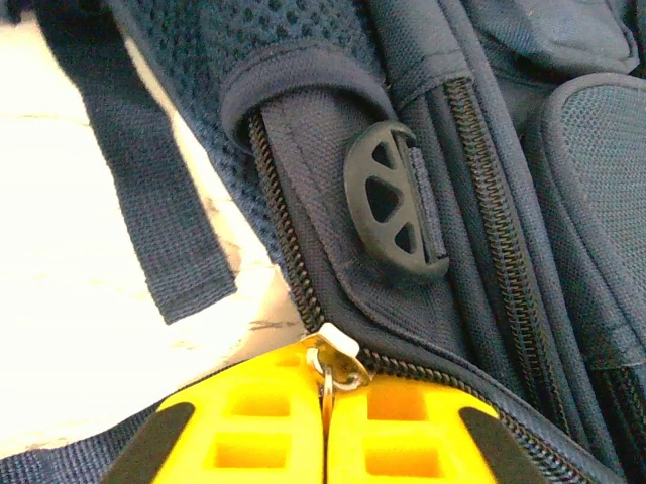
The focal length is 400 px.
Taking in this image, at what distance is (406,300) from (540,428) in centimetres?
3.6

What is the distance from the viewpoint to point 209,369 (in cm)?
12.8

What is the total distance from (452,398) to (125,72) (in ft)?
0.415

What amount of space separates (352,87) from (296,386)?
2.41 inches

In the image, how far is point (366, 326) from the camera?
0.073 meters

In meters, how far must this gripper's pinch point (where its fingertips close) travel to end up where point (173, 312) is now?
0.054

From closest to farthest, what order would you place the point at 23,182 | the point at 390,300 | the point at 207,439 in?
the point at 207,439 < the point at 390,300 < the point at 23,182

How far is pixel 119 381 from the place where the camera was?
0.116 metres

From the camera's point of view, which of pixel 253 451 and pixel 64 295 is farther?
pixel 64 295

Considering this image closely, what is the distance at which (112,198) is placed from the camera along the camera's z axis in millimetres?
119

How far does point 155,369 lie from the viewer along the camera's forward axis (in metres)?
0.121

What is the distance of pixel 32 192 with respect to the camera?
0.109 meters

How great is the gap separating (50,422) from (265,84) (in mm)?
106

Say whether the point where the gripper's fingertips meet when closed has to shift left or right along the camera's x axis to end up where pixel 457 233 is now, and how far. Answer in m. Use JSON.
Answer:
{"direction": "right", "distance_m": 0.031}

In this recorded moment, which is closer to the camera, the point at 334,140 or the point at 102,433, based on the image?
the point at 334,140

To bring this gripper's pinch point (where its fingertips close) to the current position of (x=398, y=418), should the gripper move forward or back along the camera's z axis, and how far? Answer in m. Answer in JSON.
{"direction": "back", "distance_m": 0.023}

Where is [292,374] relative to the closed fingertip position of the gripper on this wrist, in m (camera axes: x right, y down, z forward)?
(-0.006, -0.004, -0.021)

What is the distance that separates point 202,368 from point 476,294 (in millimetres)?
88

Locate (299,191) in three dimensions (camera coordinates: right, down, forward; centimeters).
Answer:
(-0.4, -0.9, 7.6)

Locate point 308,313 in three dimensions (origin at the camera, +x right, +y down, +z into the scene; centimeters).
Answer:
(-0.2, 1.4, 7.4)

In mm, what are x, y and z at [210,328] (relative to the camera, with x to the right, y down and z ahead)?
(-37, 29, 130)

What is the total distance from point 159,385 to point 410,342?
0.280 ft

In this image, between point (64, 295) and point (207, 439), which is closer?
point (207, 439)

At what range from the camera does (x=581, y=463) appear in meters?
0.080

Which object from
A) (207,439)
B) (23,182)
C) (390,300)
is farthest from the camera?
(23,182)

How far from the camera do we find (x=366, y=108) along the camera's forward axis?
0.294 ft

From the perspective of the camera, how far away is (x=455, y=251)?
93mm
